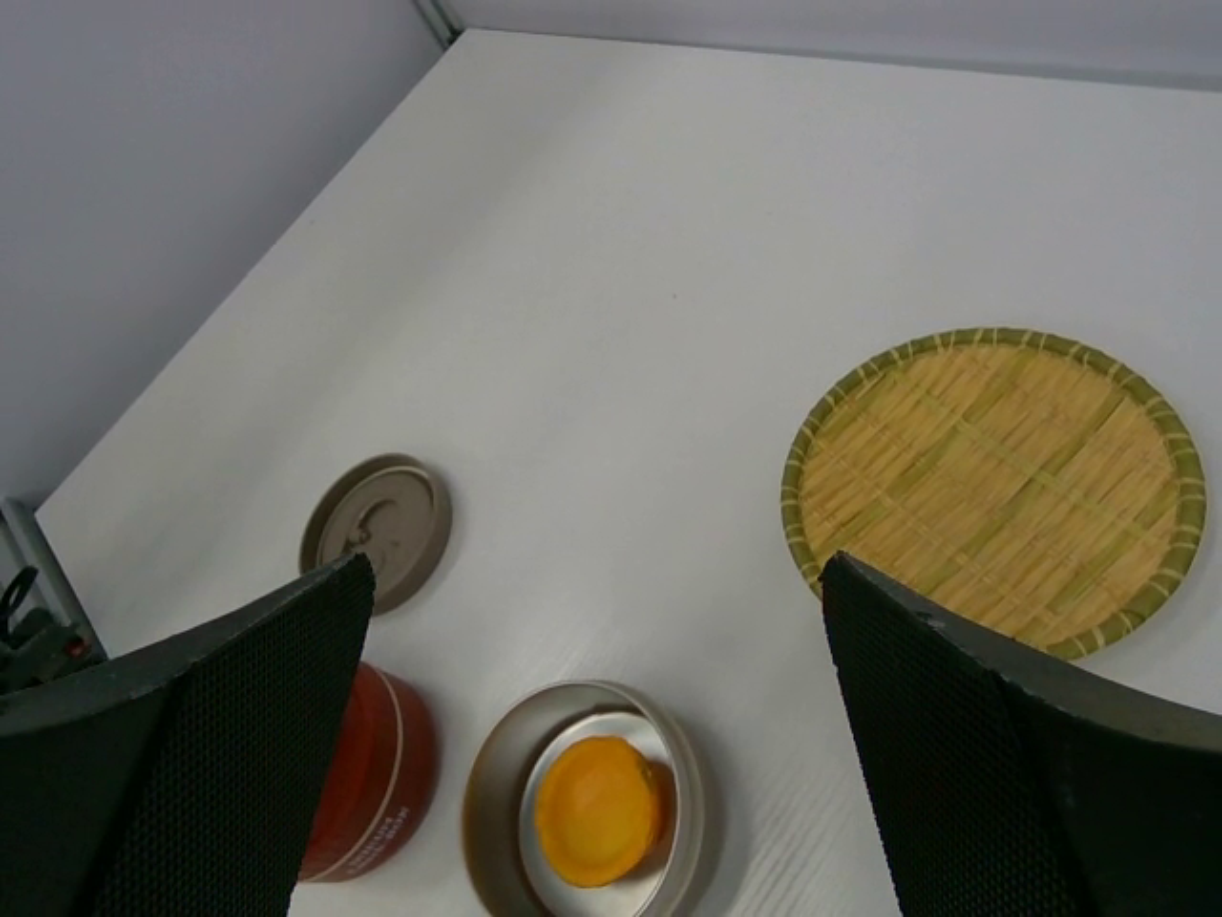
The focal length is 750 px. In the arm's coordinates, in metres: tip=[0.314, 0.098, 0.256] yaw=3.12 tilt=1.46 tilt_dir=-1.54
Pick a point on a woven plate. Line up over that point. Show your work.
Woven plate: at (1003, 469)
Going straight down, the gripper lands at: (808, 777)
Error right in the image: about 0.113 m
Error up in the image: about 0.128 m
Image right, in the arm's axes = (cos(yaw), sin(yaw)) = (cos(3.12), sin(3.12)) = (-1.000, 0.022)
Image up, in the arm's axes = (-sin(yaw), cos(yaw)) = (-0.022, -1.000)
Move = error right * image right + error up * image up = 0.113 * (-1.000, 0.022) + 0.128 * (-0.022, -1.000) = (-0.116, -0.126) m
Goal = tip + move = (0.314, 0.098) + (-0.116, -0.126) = (0.198, -0.028) m
Distance to move = sqrt((-0.116)^2 + (-0.126)^2) = 0.171 m
Lined up to begin with (within 0.02 m)? 0.171 >= 0.02, so no
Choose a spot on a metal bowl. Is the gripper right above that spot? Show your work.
Metal bowl: at (516, 883)
Going straight down, the gripper lands at: (808, 777)
Error right in the image: about -0.140 m
Error up in the image: about -0.040 m
Image right, in the arm's axes = (cos(yaw), sin(yaw)) = (cos(3.12), sin(3.12)) = (-1.000, 0.022)
Image up, in the arm's axes = (-sin(yaw), cos(yaw)) = (-0.022, -1.000)
Move = error right * image right + error up * image up = -0.140 * (-1.000, 0.022) + (-0.040) * (-0.022, -1.000) = (0.141, 0.037) m
Goal = tip + move = (0.314, 0.098) + (0.141, 0.037) = (0.455, 0.135) m
Distance to move = sqrt(0.141^2 + 0.037^2) = 0.146 m
Lined up (within 0.02 m)? 0.146 >= 0.02, so no
